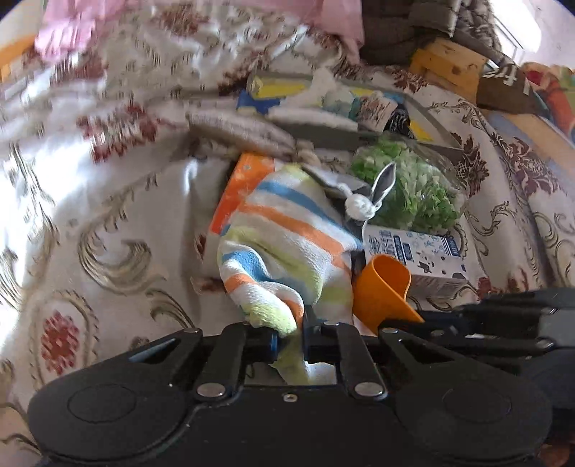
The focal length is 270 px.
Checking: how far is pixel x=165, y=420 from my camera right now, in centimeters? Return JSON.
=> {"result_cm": 4.4}
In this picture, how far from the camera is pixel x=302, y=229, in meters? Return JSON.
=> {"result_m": 0.157}
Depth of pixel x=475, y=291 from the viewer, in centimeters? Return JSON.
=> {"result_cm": 24.3}
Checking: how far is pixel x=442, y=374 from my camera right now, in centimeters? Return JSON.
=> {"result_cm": 5.6}
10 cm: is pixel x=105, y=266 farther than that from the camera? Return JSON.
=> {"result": true}
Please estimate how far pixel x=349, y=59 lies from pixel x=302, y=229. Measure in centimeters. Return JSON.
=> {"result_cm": 70.9}
